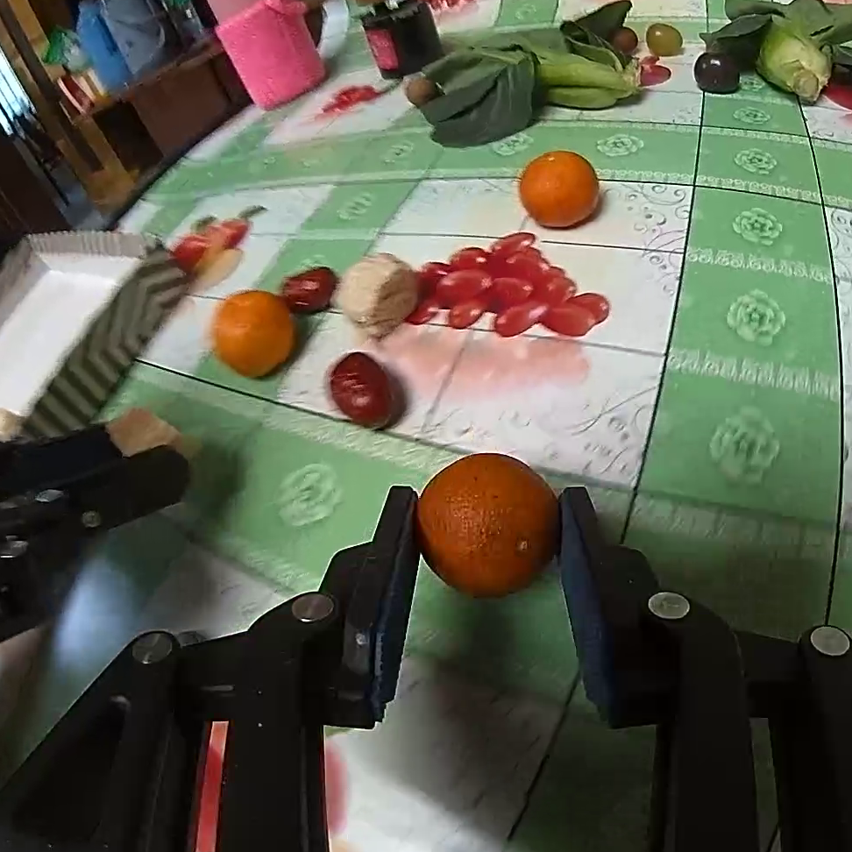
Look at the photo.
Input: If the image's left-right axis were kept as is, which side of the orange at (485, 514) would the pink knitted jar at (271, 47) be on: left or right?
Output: left
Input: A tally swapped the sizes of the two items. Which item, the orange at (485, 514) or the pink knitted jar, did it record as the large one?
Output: the orange
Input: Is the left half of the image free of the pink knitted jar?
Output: no
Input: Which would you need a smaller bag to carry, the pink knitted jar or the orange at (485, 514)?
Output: the orange
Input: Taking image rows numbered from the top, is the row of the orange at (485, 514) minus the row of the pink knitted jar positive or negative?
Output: positive
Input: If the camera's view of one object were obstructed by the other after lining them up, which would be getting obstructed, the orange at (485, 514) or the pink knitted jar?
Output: the pink knitted jar
